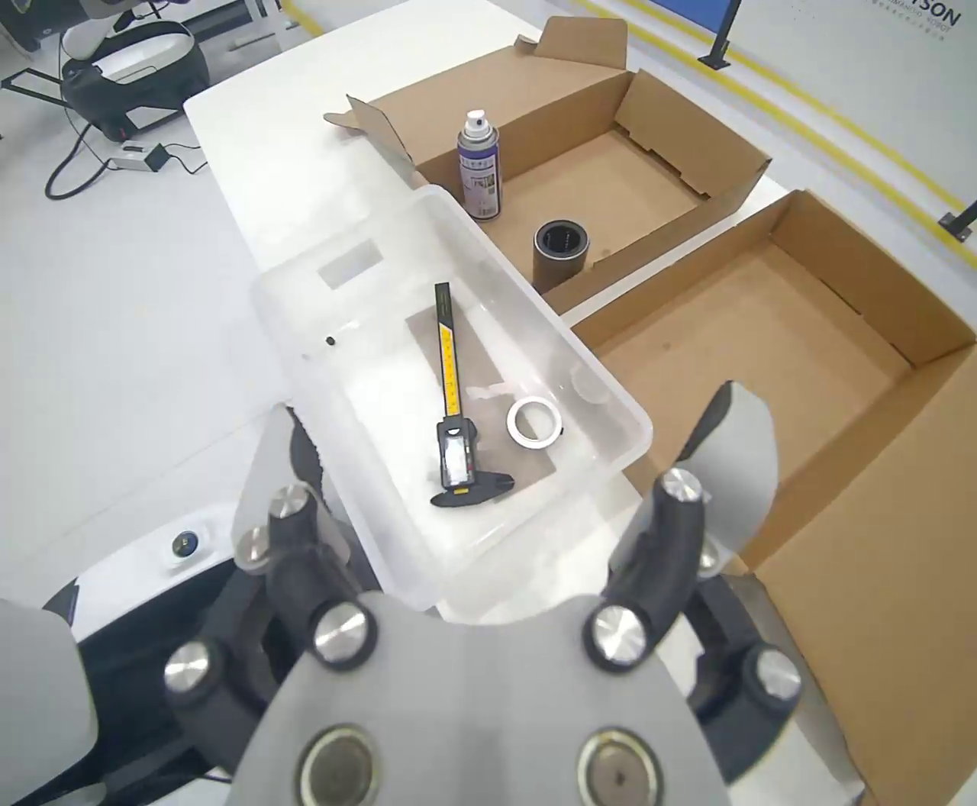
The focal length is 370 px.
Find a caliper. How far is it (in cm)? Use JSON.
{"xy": [453, 398], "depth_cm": 34.8}
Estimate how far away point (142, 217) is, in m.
1.569
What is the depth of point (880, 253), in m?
0.320
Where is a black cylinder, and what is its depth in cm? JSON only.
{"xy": [558, 251], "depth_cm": 36.0}
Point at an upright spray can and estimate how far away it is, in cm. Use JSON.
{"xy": [481, 164], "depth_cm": 37.0}
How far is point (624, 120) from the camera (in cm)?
46.7
